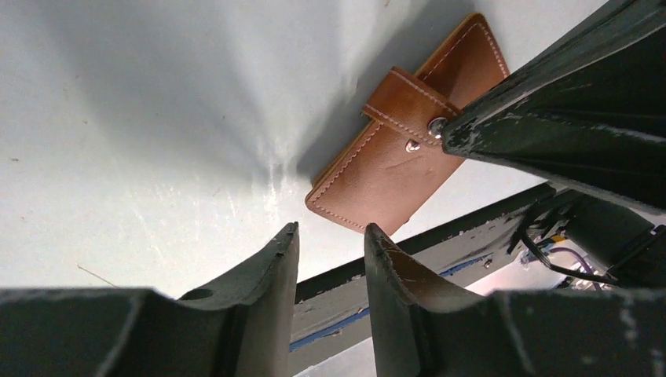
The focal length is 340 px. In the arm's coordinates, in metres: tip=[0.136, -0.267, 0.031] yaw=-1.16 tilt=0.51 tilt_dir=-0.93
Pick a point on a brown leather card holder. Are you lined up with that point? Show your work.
Brown leather card holder: at (389, 170)
Where the gripper would land: (312, 204)
Gap right in the picture ≈ 0.038 m
Gap up in the picture ≈ 0.011 m
Picture right, in the arm's axes = (cos(yaw), sin(yaw)) = (cos(-1.16), sin(-1.16)) = (0.399, -0.917)
Picture up, in the arm's axes = (-sin(yaw), cos(yaw)) = (0.917, 0.399)
Move = gap right × picture right + gap up × picture up = 0.038 × (0.399, -0.917) + 0.011 × (0.917, 0.399) = (0.025, -0.030) m
Goal = tip + move = (0.136, -0.267) + (0.025, -0.030) = (0.161, -0.297) m
Distance to move = √(0.025² + (-0.030)²) = 0.039 m
Lined up (within 0.02 m)? 0.039 ≥ 0.02, so no
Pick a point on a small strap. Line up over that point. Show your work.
Small strap: at (405, 104)
Where the gripper would land: (312, 204)
Gap right in the picture ≈ 0.039 m
Gap up in the picture ≈ 0.049 m
Picture right, in the arm's axes = (cos(yaw), sin(yaw)) = (cos(-1.16), sin(-1.16)) = (0.399, -0.917)
Picture up, in the arm's axes = (-sin(yaw), cos(yaw)) = (0.917, 0.399)
Move = gap right × picture right + gap up × picture up = 0.039 × (0.399, -0.917) + 0.049 × (0.917, 0.399) = (0.060, -0.016) m
Goal = tip + move = (0.136, -0.267) + (0.060, -0.016) = (0.196, -0.283) m
Distance to move = √(0.060² + (-0.016)²) = 0.062 m
Lined up already (within 0.02 m)? 0.062 ≥ 0.02, so no
